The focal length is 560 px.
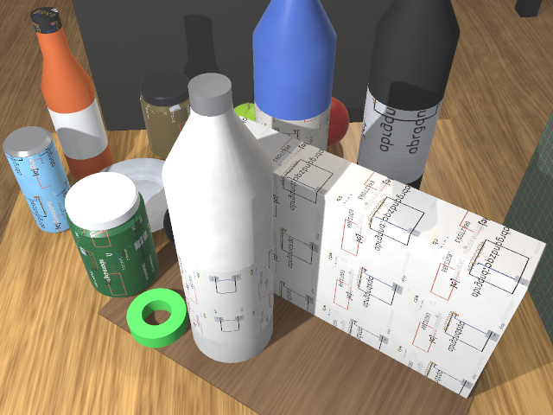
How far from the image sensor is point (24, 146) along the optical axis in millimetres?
621

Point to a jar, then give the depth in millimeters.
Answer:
(112, 233), 562 millimeters

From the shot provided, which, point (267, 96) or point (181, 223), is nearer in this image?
point (181, 223)

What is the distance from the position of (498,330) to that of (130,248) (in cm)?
36.2

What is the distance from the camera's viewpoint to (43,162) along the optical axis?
632 mm

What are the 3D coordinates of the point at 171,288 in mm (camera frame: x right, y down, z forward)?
(-121, 93, 650)

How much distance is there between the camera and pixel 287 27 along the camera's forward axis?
55.2cm

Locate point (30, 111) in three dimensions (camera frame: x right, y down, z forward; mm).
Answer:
(-846, -328, 1939)

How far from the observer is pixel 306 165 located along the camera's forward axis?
1.700 ft

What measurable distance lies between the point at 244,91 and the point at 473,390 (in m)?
0.85

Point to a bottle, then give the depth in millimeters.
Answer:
[70, 98], 681 millimeters

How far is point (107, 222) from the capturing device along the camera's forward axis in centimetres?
55.1

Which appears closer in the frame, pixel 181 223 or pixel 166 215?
pixel 181 223

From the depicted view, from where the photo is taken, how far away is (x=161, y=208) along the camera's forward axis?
736mm

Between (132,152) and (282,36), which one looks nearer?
(282,36)

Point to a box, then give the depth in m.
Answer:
(393, 262), 0.494 m

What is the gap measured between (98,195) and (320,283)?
0.800 feet

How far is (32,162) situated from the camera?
2.047 ft

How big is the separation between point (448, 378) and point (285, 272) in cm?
19.3

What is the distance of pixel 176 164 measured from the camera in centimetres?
42.1
